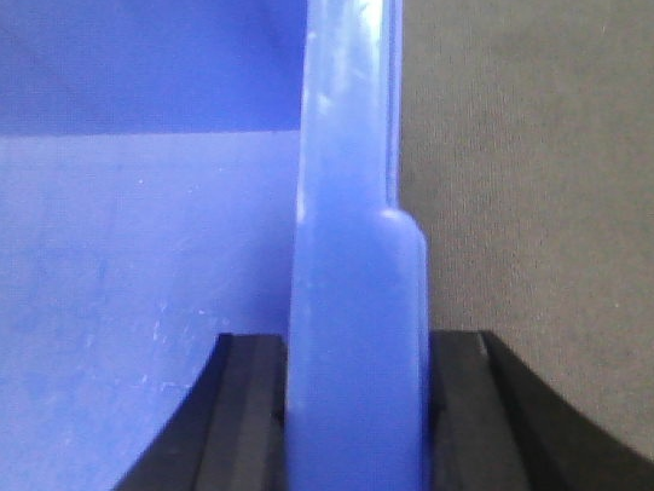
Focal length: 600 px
Q1. Give me the range from the camera to the point at x=74, y=117.
A1. about 30.2cm

Q2. Give me the range from the camera to the point at x=530, y=391.
A2. about 9.1cm

Q3. Give me the range from the camera to the point at x=104, y=269.
A3. about 29.7cm

